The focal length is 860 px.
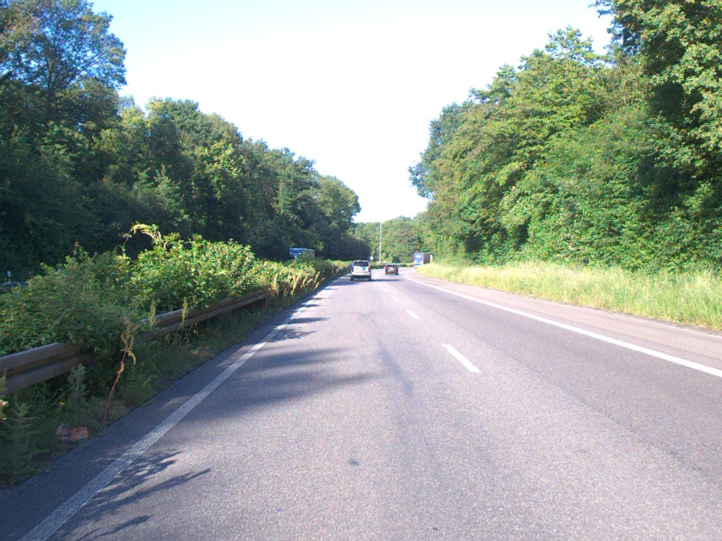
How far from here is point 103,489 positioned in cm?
586

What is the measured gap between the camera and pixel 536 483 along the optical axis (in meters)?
6.03

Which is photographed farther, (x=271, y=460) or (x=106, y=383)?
(x=106, y=383)

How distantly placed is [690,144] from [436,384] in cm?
2064

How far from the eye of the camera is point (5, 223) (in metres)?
48.6

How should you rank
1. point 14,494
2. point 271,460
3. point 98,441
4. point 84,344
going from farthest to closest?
point 84,344, point 98,441, point 271,460, point 14,494

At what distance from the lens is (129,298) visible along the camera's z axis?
11.4 meters

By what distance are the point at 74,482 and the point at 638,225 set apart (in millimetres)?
33421

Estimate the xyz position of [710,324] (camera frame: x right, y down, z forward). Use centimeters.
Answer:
(844, 125, 2052)

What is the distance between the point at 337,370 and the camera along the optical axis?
12.4m

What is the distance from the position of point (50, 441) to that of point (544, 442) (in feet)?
13.6

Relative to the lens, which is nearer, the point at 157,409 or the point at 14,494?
the point at 14,494

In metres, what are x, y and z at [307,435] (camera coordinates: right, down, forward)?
(-0.47, 1.40, 7.68)

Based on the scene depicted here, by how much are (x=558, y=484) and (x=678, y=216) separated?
28796 mm

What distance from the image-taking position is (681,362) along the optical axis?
537 inches

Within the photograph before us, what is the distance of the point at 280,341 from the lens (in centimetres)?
1673

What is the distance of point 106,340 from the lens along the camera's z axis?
8.74 m

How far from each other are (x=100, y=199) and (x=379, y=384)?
2441 inches

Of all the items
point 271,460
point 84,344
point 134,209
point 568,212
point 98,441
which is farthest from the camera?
point 134,209

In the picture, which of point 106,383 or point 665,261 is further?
point 665,261

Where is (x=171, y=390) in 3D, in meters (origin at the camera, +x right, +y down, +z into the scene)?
(-2.25, 1.36, 10.28)

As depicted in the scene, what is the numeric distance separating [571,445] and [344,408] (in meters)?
2.72

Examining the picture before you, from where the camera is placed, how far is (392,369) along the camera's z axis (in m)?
12.5
